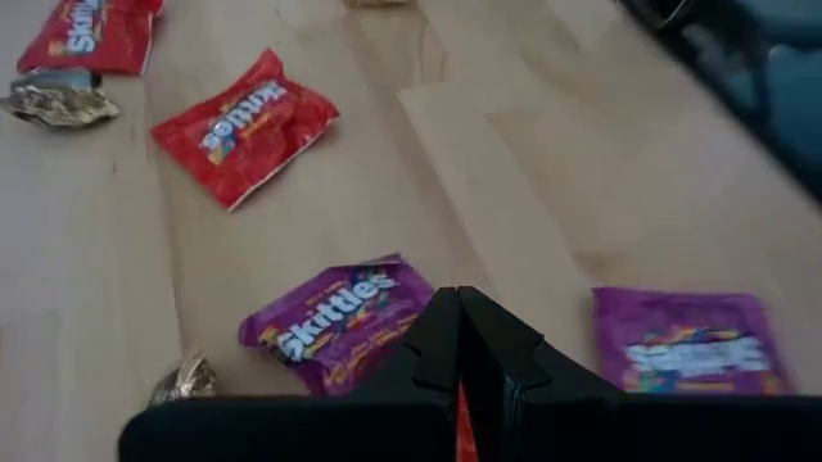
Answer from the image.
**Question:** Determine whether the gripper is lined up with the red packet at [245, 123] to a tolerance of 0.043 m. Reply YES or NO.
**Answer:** NO.

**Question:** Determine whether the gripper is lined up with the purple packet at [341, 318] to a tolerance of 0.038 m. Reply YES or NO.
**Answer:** NO.

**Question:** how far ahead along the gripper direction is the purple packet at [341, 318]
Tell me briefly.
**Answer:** Approx. 0.052 m.

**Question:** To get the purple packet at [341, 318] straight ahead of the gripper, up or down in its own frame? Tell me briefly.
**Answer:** Shift down.

